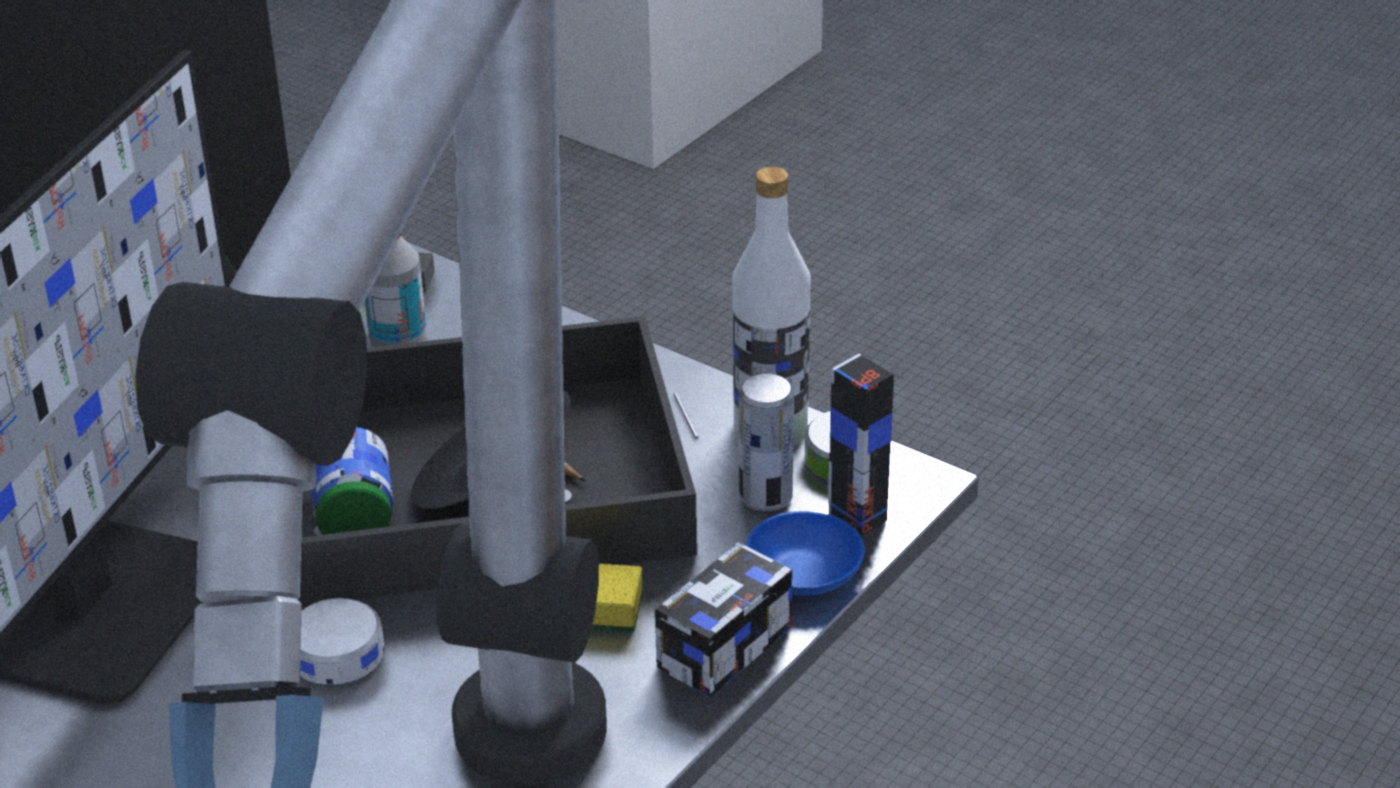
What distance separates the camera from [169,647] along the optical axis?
208.7cm

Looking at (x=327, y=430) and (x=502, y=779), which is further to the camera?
(x=502, y=779)

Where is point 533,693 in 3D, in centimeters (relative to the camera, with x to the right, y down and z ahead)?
(-13.9, 25.1, 191.6)

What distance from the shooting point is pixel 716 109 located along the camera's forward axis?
4.063 meters

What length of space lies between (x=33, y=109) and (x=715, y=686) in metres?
0.957

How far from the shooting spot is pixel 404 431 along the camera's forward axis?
7.689 ft

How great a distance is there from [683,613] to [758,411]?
9.42 inches

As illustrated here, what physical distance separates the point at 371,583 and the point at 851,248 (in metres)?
1.763

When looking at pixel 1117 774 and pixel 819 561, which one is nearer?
pixel 819 561

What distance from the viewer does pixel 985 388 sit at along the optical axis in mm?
3437

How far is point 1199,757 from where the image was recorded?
2815mm

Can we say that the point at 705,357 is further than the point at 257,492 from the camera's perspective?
Yes

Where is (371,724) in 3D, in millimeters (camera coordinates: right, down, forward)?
(-288, 290, 2007)

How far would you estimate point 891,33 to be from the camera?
436.0cm

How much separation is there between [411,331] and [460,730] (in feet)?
2.029

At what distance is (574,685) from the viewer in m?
1.993

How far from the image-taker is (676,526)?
2159mm
